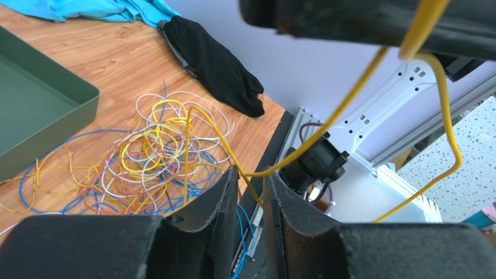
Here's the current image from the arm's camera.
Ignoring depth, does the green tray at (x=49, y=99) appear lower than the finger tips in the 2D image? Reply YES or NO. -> NO
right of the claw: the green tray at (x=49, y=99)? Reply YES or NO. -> NO
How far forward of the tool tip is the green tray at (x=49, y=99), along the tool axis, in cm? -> 21.7
